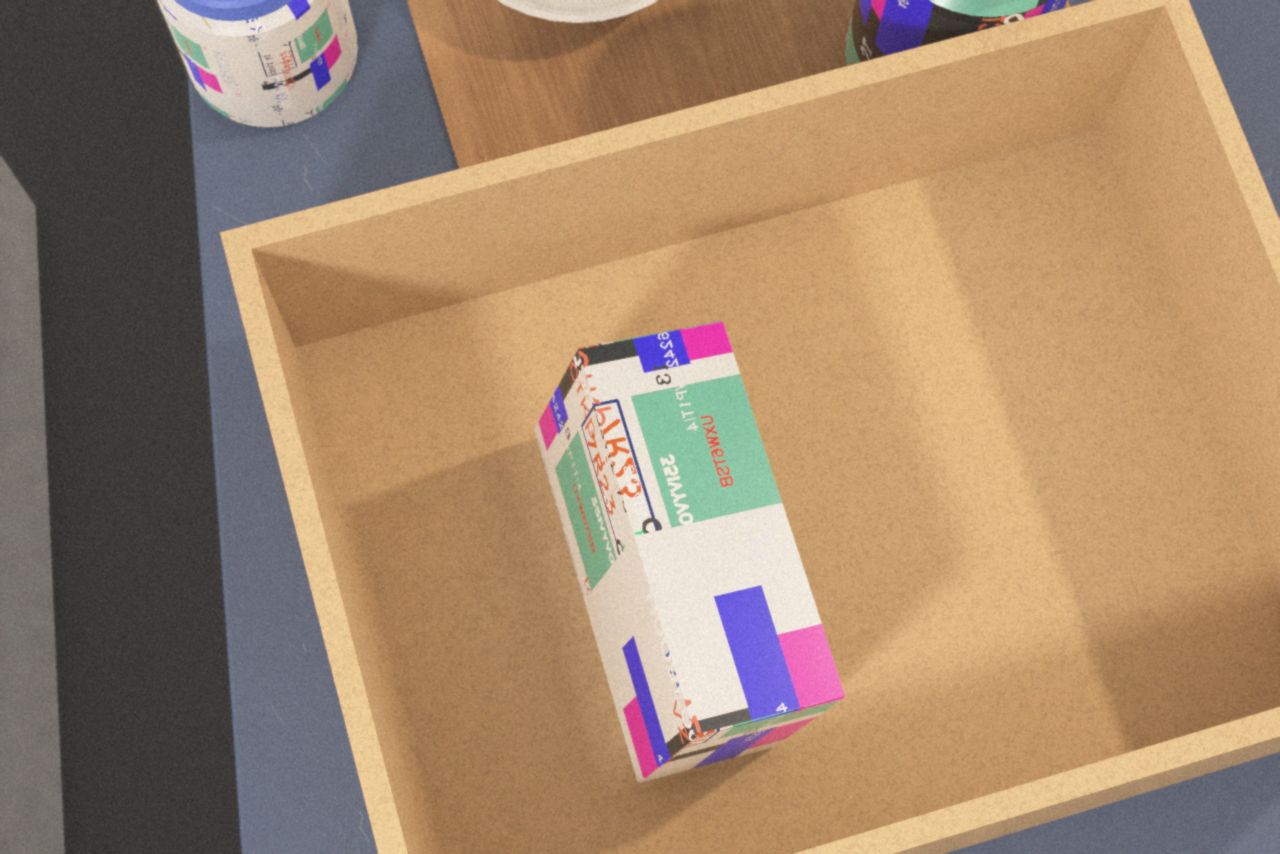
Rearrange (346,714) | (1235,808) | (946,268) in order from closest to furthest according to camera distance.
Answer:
(346,714), (1235,808), (946,268)

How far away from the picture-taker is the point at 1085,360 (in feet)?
3.01

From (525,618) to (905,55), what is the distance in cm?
28.3

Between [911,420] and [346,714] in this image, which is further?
[911,420]

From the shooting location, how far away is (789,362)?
915 millimetres

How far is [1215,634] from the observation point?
88.2cm

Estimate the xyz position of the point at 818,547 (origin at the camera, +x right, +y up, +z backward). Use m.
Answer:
(0.077, -0.052, -0.891)

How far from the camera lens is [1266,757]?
0.87 m

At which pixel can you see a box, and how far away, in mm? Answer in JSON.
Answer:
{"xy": [684, 551], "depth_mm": 788}

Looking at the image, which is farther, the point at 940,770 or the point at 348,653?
the point at 940,770

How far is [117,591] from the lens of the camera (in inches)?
62.09

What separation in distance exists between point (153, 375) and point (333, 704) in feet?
2.67

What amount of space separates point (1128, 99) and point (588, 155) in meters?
0.25

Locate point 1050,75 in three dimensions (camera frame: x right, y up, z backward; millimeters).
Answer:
(174, 149, -873)

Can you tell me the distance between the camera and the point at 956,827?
2.431 ft

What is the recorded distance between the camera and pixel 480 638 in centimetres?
87.7

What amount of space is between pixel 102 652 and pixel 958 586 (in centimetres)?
87.4

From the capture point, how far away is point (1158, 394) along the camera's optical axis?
913mm
